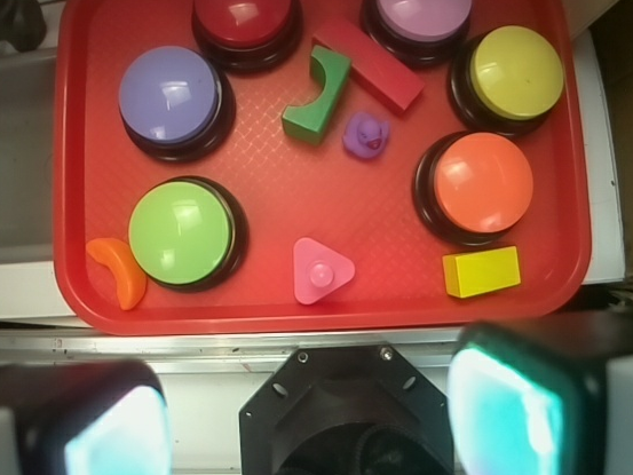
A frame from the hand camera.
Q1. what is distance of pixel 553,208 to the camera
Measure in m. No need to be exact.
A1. Approx. 0.30 metres

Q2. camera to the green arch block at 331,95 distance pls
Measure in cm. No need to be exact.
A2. Approx. 28 centimetres

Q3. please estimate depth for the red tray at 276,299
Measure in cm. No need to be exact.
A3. Approx. 30 centimetres

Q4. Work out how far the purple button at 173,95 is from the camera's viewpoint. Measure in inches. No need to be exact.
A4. Approx. 11 inches

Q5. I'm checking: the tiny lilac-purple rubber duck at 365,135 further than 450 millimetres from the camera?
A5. No

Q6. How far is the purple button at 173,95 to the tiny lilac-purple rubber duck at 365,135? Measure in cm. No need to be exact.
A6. Approx. 14 centimetres

